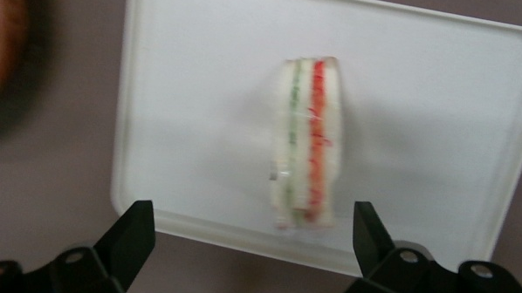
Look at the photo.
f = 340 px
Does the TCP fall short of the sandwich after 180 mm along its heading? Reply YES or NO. NO
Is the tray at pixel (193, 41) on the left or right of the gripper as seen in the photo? left
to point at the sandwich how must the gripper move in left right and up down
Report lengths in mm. 33 mm to the right / 3 mm up
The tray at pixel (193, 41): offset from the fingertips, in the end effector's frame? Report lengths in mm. 71 mm to the left / 78 mm up / 175 mm forward
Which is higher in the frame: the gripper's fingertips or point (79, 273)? the gripper's fingertips
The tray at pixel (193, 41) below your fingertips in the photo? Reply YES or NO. NO
